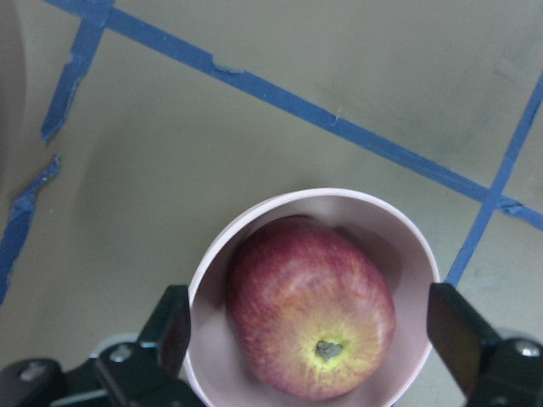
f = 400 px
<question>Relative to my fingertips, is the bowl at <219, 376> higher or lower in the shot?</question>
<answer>The bowl at <219, 376> is lower in the shot.</answer>
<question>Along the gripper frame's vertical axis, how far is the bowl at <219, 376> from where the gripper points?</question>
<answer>It's 4.8 cm down.</answer>
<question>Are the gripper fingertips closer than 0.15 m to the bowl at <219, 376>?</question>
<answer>yes</answer>
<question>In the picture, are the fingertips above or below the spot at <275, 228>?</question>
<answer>In the picture, the fingertips are below the spot at <275, 228>.</answer>
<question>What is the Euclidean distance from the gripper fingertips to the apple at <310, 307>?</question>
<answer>Estimated at 0.5 cm.</answer>
